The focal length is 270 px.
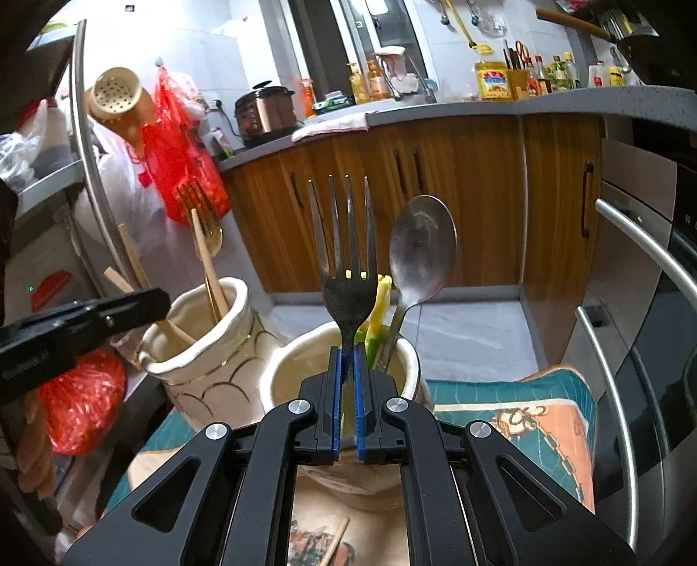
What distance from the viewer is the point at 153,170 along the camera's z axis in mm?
597

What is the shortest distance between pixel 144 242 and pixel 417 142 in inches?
35.25

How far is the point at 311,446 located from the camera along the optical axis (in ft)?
0.21

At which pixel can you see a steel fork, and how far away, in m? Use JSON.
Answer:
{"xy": [349, 298], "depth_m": 0.119}

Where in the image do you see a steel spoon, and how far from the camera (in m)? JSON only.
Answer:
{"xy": [422, 248], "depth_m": 0.113}

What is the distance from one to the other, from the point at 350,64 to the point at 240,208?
1.04 m

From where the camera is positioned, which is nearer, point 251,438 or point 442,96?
point 251,438

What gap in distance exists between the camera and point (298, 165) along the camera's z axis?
912 millimetres

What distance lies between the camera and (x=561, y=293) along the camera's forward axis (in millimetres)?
527

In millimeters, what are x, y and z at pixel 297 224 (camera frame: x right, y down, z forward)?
(-212, -258, 1064)

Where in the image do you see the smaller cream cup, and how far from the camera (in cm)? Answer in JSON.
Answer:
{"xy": [283, 379], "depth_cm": 13.9}

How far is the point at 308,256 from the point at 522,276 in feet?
2.94

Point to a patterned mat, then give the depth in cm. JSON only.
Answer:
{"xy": [514, 418], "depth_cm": 17.4}

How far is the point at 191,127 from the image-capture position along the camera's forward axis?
711 millimetres

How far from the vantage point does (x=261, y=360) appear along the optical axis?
136 mm

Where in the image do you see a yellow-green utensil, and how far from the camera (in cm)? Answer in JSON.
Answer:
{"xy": [379, 309], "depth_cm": 12.9}

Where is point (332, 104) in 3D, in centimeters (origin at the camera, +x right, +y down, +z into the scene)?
(-9.4, -101.0, 122.9)

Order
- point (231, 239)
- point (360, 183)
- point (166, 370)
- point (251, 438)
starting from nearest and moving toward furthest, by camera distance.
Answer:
point (251, 438) → point (166, 370) → point (360, 183) → point (231, 239)

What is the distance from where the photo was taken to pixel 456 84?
92.2 centimetres

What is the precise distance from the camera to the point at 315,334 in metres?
0.15

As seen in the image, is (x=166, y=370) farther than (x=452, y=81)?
No

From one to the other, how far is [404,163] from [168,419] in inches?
35.57
